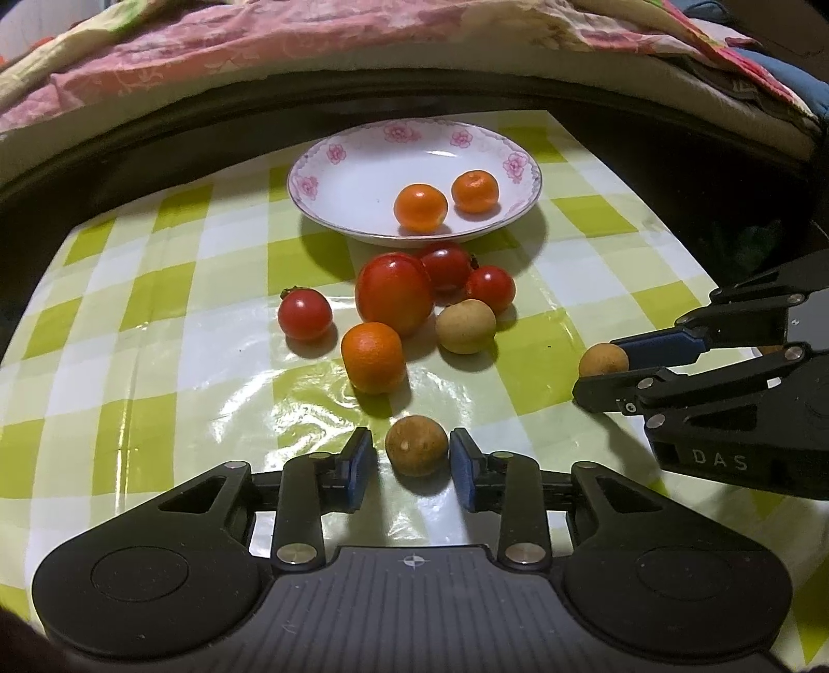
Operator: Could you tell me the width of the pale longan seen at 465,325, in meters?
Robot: About 0.031 m
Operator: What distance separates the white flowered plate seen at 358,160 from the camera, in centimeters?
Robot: About 29.6 cm
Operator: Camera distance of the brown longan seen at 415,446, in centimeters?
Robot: About 14.0 cm
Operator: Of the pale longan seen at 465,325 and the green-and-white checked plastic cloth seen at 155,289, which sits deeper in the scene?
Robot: The green-and-white checked plastic cloth
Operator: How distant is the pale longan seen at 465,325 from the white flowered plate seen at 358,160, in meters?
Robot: About 0.198 m
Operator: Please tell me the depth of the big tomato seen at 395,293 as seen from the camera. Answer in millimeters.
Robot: About 180 mm
